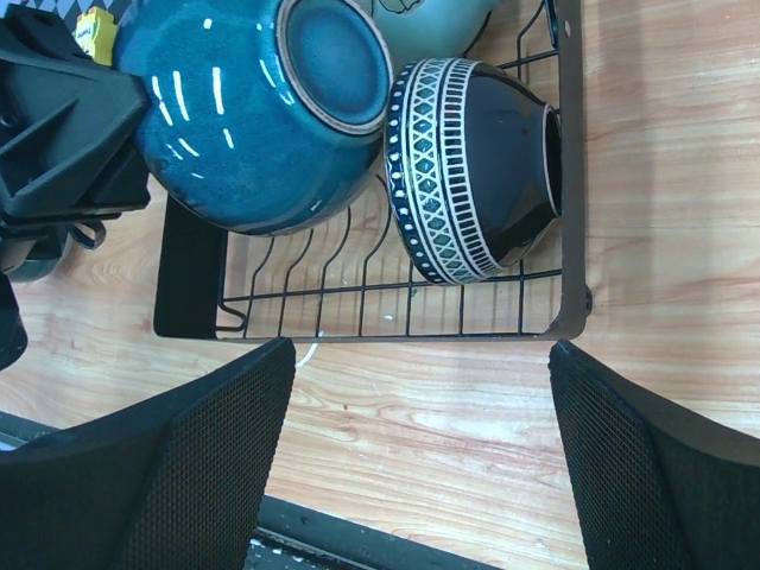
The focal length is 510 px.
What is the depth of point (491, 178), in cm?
21.4
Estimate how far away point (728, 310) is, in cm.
25.0
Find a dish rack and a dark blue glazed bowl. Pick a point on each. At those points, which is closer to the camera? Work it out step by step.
Dish rack: pixel (324, 284), depth ≈ 37.8 cm
Dark blue glazed bowl: pixel (265, 71), depth ≈ 18.0 cm
Comparison: 18.0 < 37.8
Answer: dark blue glazed bowl
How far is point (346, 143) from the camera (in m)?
0.203
